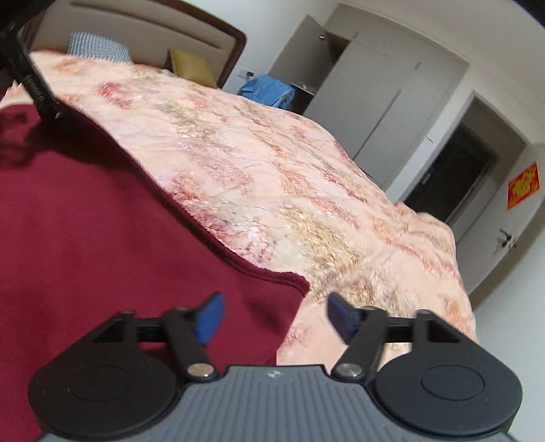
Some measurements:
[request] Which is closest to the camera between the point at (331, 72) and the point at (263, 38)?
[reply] The point at (263, 38) is closer to the camera.
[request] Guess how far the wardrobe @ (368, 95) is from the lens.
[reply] 2.34 m, roughly.
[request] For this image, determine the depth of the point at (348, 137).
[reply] Roughly 2.56 m from the viewpoint.
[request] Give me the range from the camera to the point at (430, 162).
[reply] It's about 2.22 m away.
